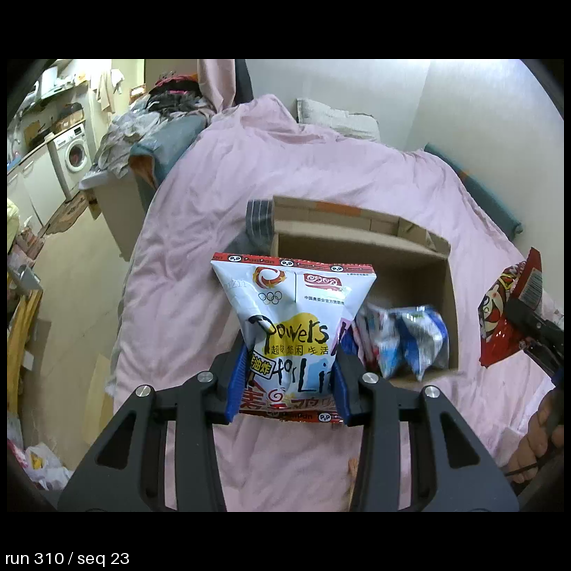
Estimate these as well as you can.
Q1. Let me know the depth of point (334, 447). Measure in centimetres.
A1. 22.1cm

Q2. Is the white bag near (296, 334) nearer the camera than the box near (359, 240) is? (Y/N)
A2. Y

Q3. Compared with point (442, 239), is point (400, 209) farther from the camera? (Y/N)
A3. Y

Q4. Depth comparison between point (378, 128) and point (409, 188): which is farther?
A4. point (378, 128)

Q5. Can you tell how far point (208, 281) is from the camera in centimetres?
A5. 34.9cm

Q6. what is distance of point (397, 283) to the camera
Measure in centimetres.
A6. 35.6cm

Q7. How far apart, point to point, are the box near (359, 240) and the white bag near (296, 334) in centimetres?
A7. 19.4cm

